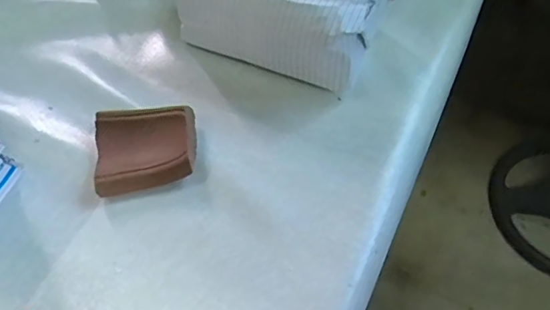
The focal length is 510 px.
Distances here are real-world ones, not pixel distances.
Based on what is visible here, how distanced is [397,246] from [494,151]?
44.7 centimetres

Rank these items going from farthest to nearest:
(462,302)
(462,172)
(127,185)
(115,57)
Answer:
(462,172)
(462,302)
(115,57)
(127,185)

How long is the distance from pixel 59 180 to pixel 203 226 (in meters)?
0.145

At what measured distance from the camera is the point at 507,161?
4.837ft

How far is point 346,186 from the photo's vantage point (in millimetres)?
448

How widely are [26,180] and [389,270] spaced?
3.275ft

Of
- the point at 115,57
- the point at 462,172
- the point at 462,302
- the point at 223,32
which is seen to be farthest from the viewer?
the point at 462,172

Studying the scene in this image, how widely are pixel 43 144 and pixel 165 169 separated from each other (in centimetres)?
13.3

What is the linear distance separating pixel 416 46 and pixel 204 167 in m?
0.263

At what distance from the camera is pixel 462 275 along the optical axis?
1.280m

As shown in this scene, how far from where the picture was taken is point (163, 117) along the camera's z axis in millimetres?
472

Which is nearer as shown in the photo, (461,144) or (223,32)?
(223,32)

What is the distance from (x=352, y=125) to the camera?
1.578 ft

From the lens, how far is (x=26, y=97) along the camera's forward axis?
1.684 ft

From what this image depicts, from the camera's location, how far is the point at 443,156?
143.0 centimetres

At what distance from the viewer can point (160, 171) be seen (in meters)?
0.444

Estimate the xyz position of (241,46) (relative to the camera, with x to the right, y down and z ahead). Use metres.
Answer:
(-0.033, -0.107, 0.499)

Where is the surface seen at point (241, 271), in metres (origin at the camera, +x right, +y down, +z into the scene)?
(-0.027, 0.094, 0.410)

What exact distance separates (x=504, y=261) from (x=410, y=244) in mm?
247

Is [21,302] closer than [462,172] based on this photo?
Yes

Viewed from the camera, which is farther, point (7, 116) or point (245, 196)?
point (7, 116)

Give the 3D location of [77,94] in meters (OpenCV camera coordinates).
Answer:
(-0.200, -0.061, 0.513)

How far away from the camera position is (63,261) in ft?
1.383
